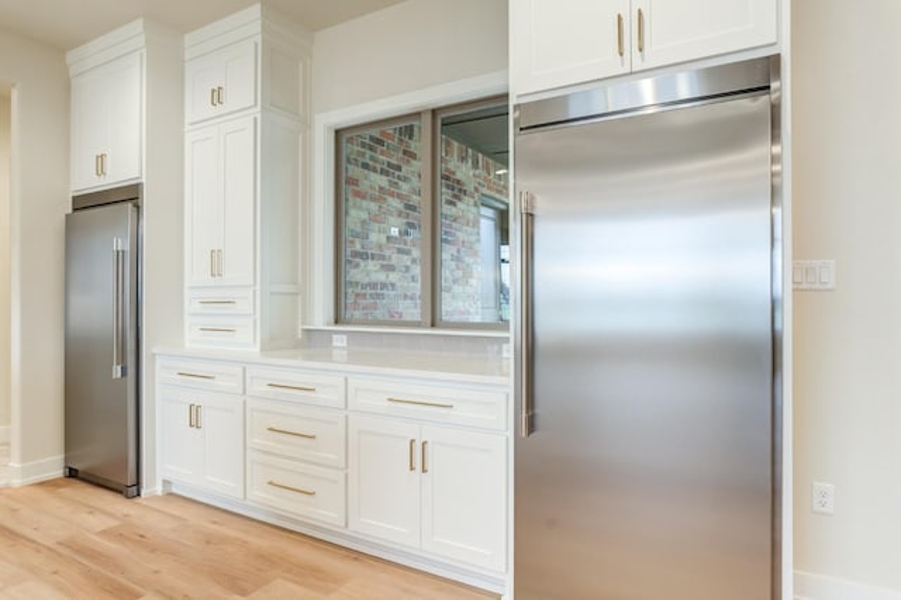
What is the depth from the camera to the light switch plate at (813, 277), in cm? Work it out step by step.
Opposite edges: (792, 275), (835, 275)
Real span parallel to the image plane ≈ 16.0 cm
Span in pixels = 835 - 792 = 43 px
Focal length ≈ 570 px
Distance = focal length · real span / span in pixels = 570 · 16.0 / 43 = 212.1 cm
